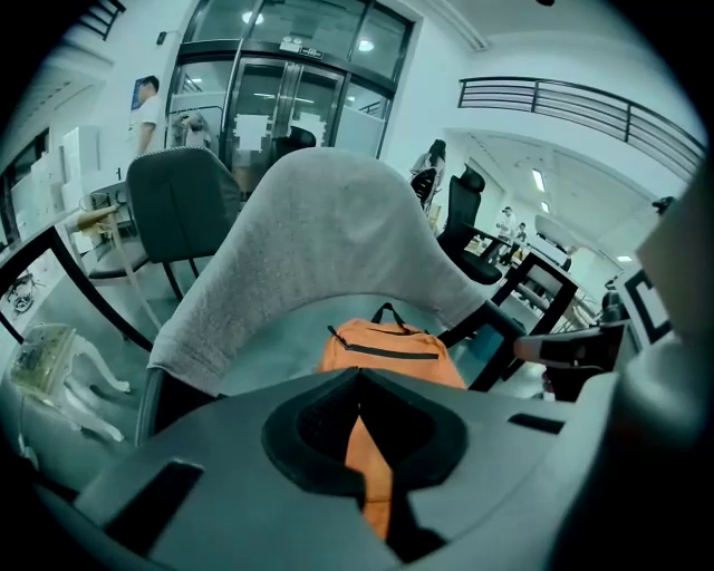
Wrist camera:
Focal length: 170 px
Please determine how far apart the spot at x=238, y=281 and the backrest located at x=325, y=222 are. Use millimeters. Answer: 157 mm
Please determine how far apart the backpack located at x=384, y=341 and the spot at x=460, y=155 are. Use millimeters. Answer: 4695 mm
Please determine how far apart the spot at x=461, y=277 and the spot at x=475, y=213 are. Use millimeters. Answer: 1489 mm
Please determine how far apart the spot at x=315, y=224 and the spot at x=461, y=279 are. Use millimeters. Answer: 292 mm
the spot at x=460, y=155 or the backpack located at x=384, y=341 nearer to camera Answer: the backpack located at x=384, y=341
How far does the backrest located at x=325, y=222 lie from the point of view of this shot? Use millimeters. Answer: 261 mm
